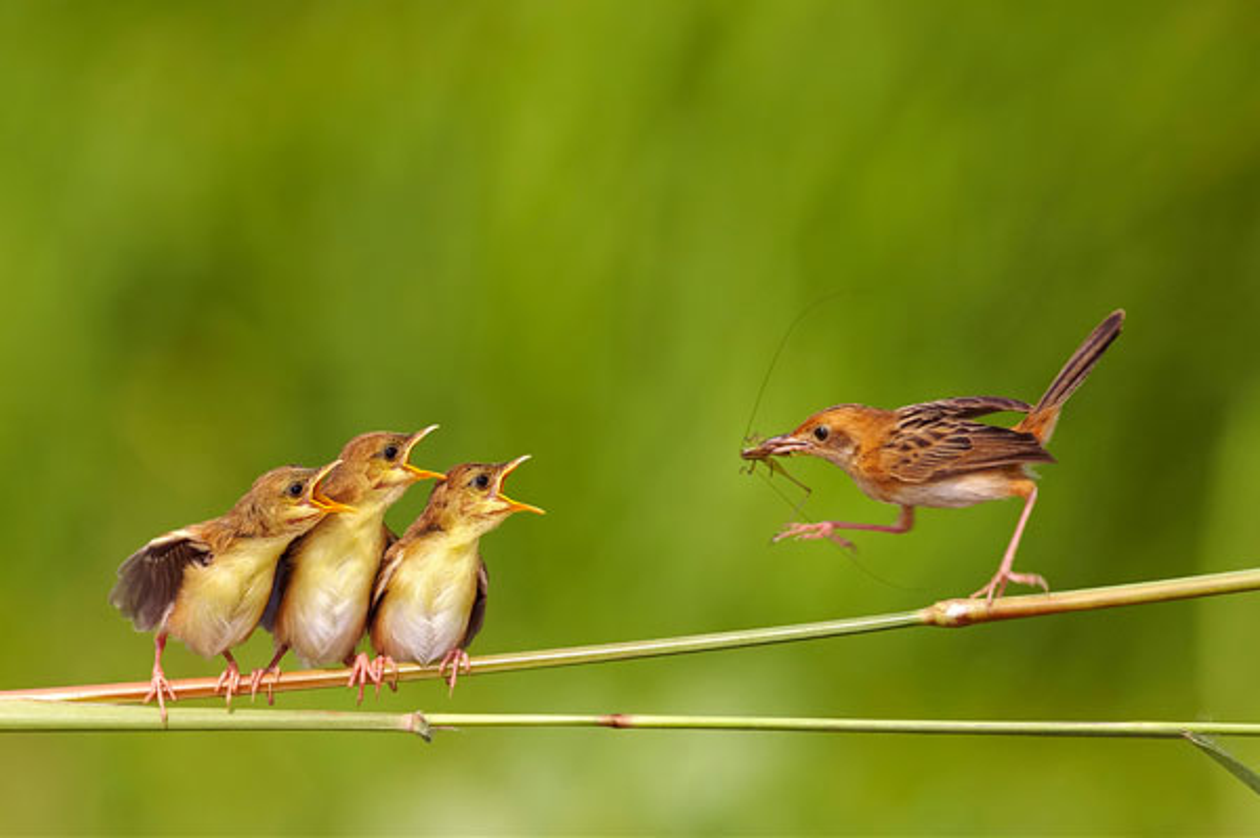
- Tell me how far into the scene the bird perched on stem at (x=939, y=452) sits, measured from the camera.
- Roughly 544 mm.
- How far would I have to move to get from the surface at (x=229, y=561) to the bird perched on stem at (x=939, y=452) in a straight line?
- Roughly 190 mm.
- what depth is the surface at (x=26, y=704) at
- Roughly 537 mm.
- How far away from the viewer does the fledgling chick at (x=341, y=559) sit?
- Roughly 602 mm.
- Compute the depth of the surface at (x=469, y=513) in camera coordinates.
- Roughly 599 mm.
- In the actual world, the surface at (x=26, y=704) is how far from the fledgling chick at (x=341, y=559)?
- Roughly 98 mm.
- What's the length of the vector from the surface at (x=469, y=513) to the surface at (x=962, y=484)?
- Roughly 134 mm.
